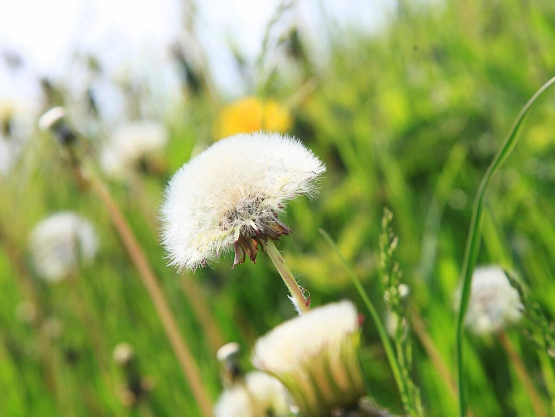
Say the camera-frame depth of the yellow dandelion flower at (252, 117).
44.9 cm
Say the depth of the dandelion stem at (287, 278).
18.0 cm
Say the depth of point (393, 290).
18.4 cm
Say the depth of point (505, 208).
33.9 cm
